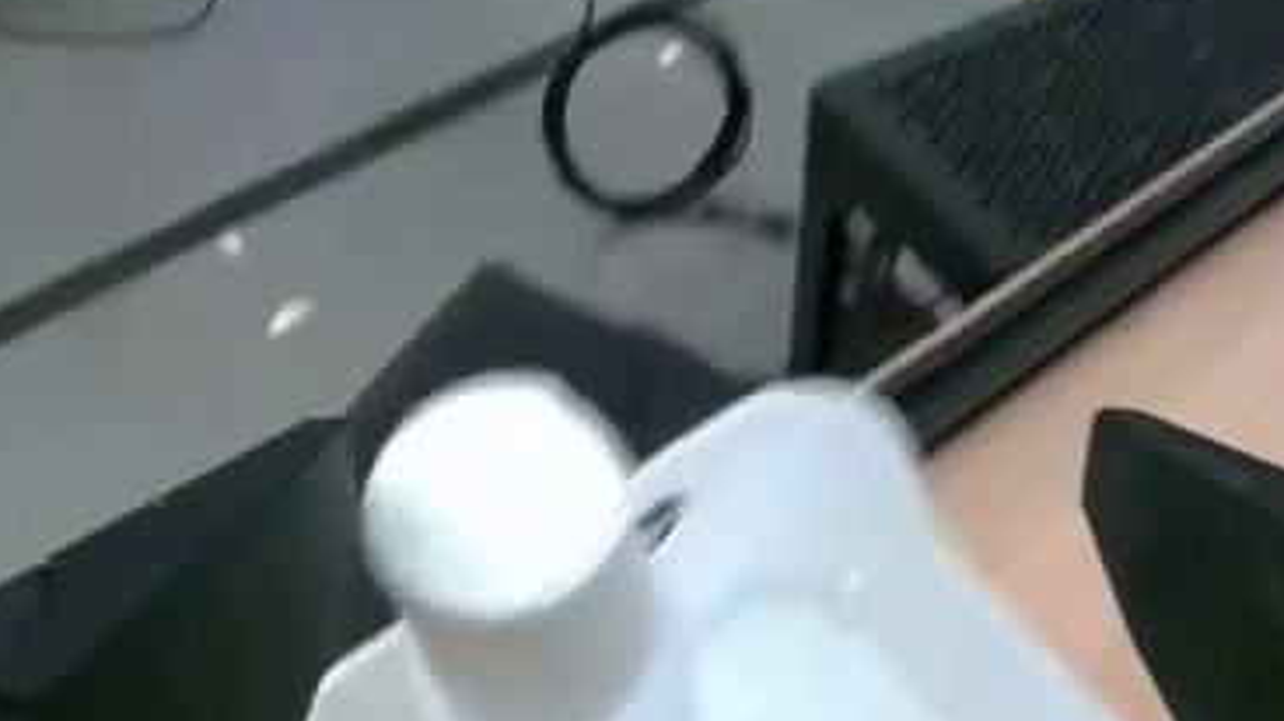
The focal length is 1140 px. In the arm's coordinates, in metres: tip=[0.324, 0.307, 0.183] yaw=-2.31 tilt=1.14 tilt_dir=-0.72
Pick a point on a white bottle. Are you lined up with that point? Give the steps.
White bottle: pixel (498, 502)
Going straight down, the gripper lands: below the image
Gap right in the image ≈ -0.021 m
Gap up in the image ≈ -0.005 m, ignoring height (the point only appears above the landing spot because of the viewpoint)
Image right, in the arm's axes = (cos(yaw), sin(yaw)) = (cos(-2.31), sin(-2.31)) = (-0.674, -0.739)
Image up, in the arm's axes = (-sin(yaw), cos(yaw)) = (0.739, -0.674)
Move = gap right * image right + gap up * image up = -0.021 * (-0.674, -0.739) + (-0.005) * (0.739, -0.674) = (0.010, 0.019) m
New position = tip + move = (0.324, 0.307) + (0.010, 0.019) = (0.334, 0.326) m
Distance to move = sqrt(0.010^2 + 0.019^2) = 0.021 m
Lined up (within 0.02 m)? 0.021 >= 0.02, so no
